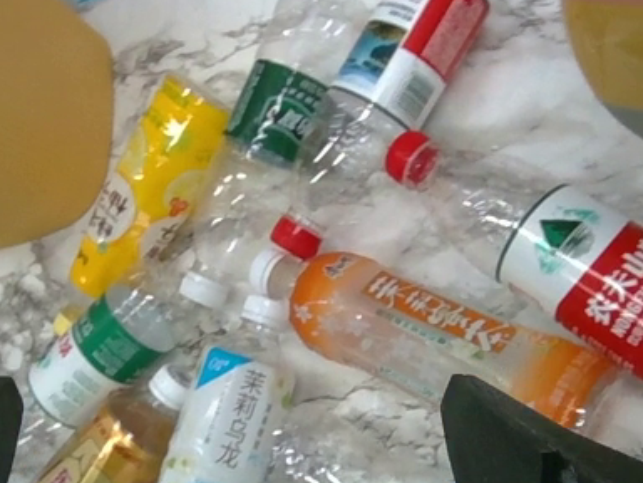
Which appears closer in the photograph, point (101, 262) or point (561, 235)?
point (561, 235)

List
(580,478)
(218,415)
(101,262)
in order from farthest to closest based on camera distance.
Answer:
(101,262) > (218,415) > (580,478)

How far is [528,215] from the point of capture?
1.229 ft

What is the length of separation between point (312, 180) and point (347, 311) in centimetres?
10.6

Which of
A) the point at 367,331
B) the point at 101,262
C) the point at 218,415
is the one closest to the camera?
the point at 367,331

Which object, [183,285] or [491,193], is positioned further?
[183,285]

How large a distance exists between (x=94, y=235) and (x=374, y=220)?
20.4cm

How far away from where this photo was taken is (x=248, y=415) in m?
0.43

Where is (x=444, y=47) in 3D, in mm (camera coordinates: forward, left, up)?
(448, -72, 114)

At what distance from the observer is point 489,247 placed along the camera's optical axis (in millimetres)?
390

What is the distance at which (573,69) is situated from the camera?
17.94 inches

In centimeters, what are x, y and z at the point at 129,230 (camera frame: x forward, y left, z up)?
(51.5, 13.8, 0.8)

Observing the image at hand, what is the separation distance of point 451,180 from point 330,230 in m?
0.10

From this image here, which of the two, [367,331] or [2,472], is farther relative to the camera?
[367,331]

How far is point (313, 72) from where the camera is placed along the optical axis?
0.48 m

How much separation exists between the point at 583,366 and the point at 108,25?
524 mm

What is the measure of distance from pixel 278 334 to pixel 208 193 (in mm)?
117

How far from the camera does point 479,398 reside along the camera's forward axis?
0.13 meters

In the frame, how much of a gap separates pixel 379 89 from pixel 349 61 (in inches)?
1.19

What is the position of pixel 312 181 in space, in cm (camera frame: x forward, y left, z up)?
(47.5, 0.7, 3.8)

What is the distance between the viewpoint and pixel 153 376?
520mm

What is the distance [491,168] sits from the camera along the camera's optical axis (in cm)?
44.6

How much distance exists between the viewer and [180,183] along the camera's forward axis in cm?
51.6
